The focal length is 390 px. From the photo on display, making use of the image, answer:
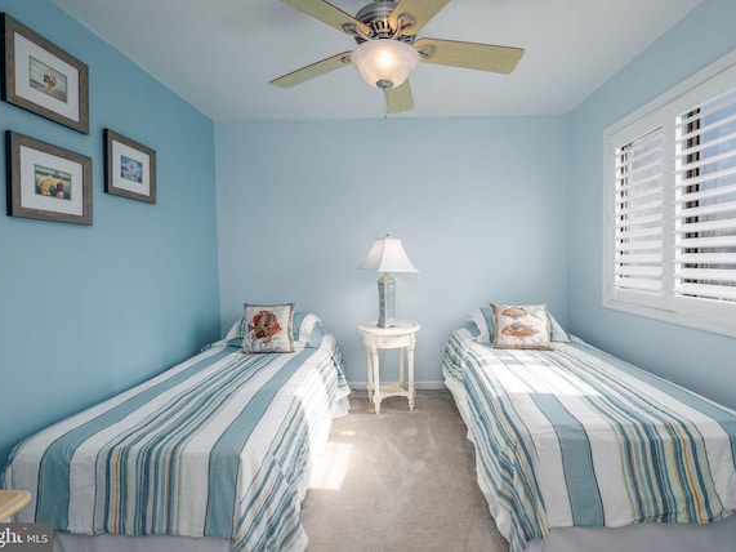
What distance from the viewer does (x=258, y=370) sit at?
7.96 feet

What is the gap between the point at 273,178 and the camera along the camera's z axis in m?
3.53

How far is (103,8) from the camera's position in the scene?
6.38ft

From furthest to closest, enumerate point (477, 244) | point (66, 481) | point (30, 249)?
1. point (477, 244)
2. point (30, 249)
3. point (66, 481)

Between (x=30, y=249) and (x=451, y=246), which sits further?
(x=451, y=246)

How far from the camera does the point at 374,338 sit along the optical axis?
3.00 metres

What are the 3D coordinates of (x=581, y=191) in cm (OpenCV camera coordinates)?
(177, -70, 318)

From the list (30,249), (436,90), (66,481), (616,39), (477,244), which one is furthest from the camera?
(477,244)

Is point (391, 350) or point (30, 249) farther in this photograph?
point (391, 350)

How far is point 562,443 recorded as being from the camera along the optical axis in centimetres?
144

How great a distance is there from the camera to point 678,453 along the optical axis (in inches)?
55.3

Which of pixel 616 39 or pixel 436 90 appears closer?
pixel 616 39

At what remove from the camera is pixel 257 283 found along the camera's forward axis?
358 cm

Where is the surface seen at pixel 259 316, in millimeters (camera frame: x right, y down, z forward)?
(-819, 307, 2974)

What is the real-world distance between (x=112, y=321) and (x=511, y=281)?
301 centimetres

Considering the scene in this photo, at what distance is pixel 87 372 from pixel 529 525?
2.18 metres

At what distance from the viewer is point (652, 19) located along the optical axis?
2.02 metres

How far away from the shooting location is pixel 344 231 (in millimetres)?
3519

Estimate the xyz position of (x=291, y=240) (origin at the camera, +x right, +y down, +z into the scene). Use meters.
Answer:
(-0.69, -0.32, 3.55)

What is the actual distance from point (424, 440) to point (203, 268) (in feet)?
7.32

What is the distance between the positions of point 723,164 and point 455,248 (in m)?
1.89

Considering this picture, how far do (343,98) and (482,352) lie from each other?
2.16 metres

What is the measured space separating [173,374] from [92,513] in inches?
40.6
